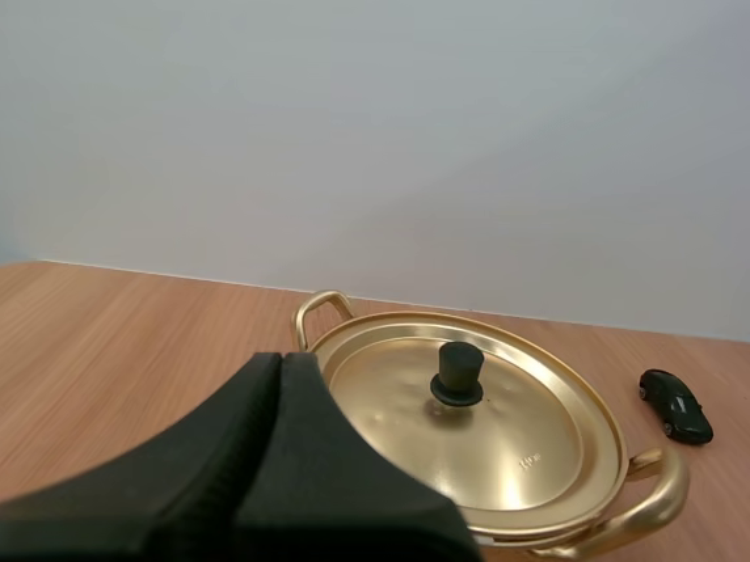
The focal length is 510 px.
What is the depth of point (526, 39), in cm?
40.7
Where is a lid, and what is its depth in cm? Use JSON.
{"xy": [468, 418], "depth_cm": 25.7}
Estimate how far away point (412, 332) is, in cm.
33.0
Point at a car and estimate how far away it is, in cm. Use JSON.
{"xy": [675, 402], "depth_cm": 37.5}
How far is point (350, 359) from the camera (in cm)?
29.4
